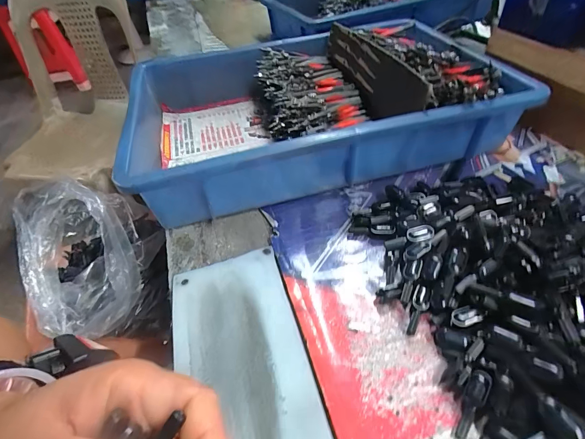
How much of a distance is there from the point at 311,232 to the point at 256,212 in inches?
2.68

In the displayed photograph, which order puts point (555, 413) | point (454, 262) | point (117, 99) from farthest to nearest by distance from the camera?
point (117, 99) → point (454, 262) → point (555, 413)

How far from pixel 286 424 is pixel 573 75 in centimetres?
44.9

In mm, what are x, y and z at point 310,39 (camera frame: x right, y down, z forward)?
(29, -282, 505)

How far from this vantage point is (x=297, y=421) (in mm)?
204

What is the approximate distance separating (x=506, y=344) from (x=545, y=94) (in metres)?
0.27

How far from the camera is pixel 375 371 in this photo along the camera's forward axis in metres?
0.23

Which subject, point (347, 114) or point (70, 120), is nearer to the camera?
point (347, 114)

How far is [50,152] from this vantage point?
3.603 ft

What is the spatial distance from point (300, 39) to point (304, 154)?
1.020 feet

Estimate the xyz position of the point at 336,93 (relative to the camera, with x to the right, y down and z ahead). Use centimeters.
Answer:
(5.6, -15.7, 40.2)

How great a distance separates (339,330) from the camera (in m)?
0.25

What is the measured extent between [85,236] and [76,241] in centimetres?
1.6

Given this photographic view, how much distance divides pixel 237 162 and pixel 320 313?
147mm

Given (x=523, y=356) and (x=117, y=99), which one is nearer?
(x=523, y=356)

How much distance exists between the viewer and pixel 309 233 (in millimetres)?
318

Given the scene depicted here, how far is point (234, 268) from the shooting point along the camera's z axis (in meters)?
0.29

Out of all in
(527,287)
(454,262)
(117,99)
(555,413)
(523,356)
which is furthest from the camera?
(117,99)

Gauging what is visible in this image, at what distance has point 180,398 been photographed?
0.13m

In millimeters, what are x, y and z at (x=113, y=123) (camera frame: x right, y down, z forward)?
(-650, -350, 1170)

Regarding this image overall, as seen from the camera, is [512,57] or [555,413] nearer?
[555,413]

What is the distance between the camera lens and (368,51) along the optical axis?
0.42m

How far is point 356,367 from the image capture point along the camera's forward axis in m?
0.23
